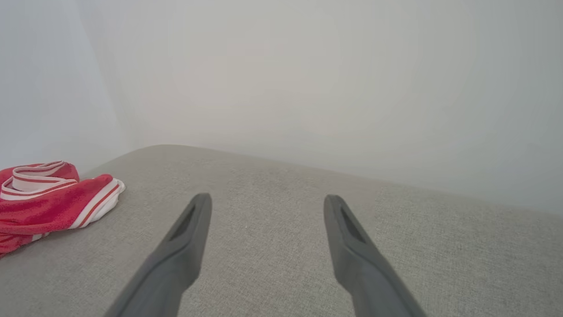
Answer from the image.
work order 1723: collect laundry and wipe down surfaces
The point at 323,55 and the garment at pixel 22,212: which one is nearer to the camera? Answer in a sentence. The point at 323,55 and the garment at pixel 22,212 differ in depth, and the closer of them is the garment at pixel 22,212.
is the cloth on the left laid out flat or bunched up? bunched up
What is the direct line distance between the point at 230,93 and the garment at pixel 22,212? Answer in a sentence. The vector from the point at 230,93 to the garment at pixel 22,212 has a length of 0.424 meters.
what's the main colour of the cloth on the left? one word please red
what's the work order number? work order 1723
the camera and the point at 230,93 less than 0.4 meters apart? no
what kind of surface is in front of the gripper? it's a plain greyish-beige textured fabric surface with a pale wall behind it.
